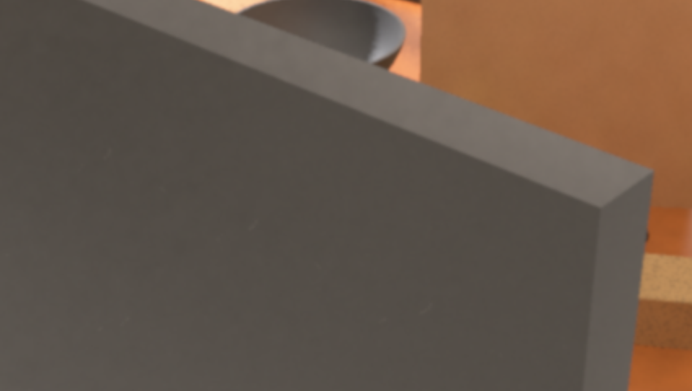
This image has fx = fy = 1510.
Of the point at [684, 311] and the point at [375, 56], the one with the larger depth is the point at [375, 56].
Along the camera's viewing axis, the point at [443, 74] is 1053 mm out.
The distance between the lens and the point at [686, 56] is 1030 mm.
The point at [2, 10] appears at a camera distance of 424 mm.
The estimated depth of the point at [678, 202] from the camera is 1089 mm.
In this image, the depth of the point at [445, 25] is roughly 1034 mm.
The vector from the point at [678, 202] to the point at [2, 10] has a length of 747 mm.
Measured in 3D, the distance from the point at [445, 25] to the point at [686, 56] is 164 mm.
